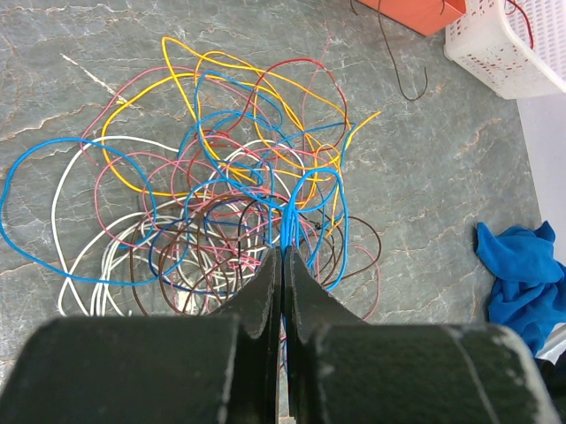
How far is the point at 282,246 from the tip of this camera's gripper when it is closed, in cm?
1.0

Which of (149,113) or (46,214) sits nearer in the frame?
(46,214)

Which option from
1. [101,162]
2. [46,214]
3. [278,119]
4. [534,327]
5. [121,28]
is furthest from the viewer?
[534,327]

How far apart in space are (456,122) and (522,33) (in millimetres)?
290

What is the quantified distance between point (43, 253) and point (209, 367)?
0.826 feet

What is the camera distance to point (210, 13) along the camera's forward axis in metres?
0.33

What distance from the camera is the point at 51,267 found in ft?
0.70

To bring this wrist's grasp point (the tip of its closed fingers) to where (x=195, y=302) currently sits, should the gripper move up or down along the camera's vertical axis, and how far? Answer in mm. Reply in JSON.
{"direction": "down", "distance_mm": 52}

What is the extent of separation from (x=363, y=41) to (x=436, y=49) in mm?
170

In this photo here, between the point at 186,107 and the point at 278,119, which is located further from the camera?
the point at 278,119

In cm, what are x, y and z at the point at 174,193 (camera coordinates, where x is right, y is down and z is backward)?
(-9.1, -1.7, -28.0)

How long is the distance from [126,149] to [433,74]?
1.503ft

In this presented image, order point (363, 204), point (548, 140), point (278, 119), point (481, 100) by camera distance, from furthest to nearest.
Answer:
point (548, 140) → point (481, 100) → point (363, 204) → point (278, 119)

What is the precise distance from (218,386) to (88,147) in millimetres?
269

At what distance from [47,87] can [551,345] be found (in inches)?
30.88

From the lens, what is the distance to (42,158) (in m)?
0.24

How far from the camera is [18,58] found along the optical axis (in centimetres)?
23.7

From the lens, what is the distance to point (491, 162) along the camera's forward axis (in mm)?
579

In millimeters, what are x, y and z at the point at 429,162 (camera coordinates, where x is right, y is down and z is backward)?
(196, -70, -480)

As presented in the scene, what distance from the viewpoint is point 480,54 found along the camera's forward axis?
50.9 centimetres

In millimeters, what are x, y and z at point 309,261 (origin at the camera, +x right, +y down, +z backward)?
(20, 46, -332)

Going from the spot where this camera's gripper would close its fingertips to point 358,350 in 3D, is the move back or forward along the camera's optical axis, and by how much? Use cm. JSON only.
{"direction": "back", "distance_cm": 11.7}

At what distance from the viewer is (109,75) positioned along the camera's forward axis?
0.27m

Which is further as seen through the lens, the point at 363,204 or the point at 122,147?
the point at 363,204

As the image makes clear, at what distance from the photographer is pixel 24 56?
239 mm

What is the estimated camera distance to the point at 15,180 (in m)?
0.23

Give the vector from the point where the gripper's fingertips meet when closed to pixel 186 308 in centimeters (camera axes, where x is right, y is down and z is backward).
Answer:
(-7.8, 5.6, -12.1)
